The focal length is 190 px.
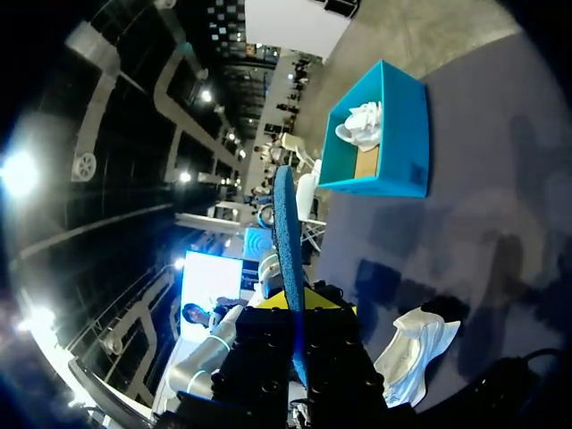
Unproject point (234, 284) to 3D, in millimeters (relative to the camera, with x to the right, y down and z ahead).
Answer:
(-671, 682, 1812)

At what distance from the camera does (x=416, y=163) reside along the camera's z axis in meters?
0.315

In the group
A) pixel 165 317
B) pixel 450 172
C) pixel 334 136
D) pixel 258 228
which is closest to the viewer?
pixel 450 172

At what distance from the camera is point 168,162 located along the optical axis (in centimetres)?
444.8

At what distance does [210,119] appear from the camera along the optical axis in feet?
18.916

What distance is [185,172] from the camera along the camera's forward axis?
5385mm

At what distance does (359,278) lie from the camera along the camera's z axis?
1.807ft

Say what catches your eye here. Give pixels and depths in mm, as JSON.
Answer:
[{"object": "insole", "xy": [284, 232], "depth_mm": 82}]

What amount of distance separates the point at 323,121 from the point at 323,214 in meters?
2.258

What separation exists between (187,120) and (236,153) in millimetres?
2327

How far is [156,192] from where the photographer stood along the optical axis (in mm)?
4213

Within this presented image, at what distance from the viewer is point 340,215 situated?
769 mm

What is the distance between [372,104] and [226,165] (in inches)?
270.34

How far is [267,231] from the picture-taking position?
3193mm

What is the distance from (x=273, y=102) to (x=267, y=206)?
4.903 m

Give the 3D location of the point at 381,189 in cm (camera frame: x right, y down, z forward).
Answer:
(18.8, -6.8, 39.7)

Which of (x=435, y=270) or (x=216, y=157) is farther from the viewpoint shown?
(x=216, y=157)

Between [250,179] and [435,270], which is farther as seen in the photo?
[250,179]
